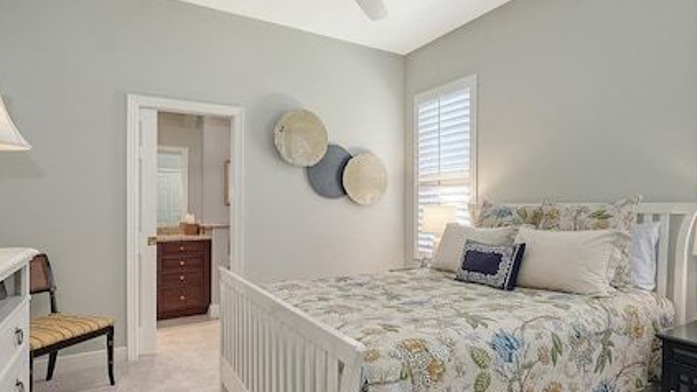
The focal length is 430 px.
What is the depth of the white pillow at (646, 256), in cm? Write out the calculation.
Edges: (647, 222), (642, 289)
Actual size ≈ 39.8 cm
Apparent size = √((647 - 642)² + (289 - 222)²) = 67 px
Distance = focal length · actual size / apparent size = 430 · 39.8 / 67 = 255.4 cm
